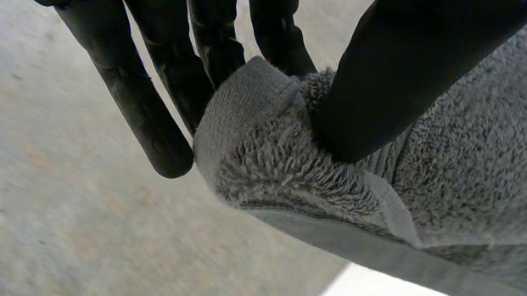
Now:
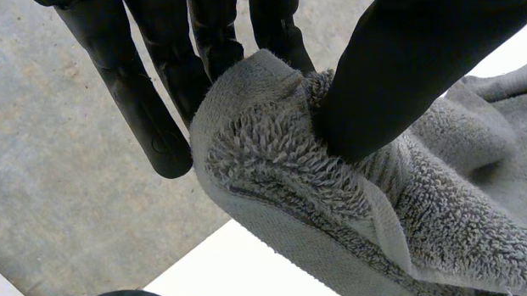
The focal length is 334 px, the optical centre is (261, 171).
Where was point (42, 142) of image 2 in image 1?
[123, 263]
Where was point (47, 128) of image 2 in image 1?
[127, 249]
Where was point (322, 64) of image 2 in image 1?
hidden
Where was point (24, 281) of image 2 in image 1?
out of view
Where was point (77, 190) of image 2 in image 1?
out of view
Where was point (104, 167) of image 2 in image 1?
[179, 278]
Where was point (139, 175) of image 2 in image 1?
[211, 281]
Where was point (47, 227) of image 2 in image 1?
out of view
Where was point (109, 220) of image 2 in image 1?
out of view
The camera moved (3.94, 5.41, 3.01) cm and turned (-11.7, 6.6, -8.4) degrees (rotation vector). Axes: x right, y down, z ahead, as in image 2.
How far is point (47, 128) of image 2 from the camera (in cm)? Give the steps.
Same point in image 1: (127, 249)
Lens distortion: small
Without the rotation = (127, 249) rotated by (11.7, -6.6, 8.4) degrees = (78, 158)
Shift in x = 78 - 47 = 31 px
Pixels from centre = 78 - 261 = -183 px
Depth = (focal length × move right - pixels from centre × move ahead) / shift = (334 × 3.94 - (-183) × 3.01) / 31 = (1315.96 - (-550.83)) / 31 = 1866.79 / 31 = 60.2 cm
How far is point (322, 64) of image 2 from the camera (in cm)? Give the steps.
Same point in image 1: hidden, so can't triangulate
Depth by eye ≈ 73.8 cm
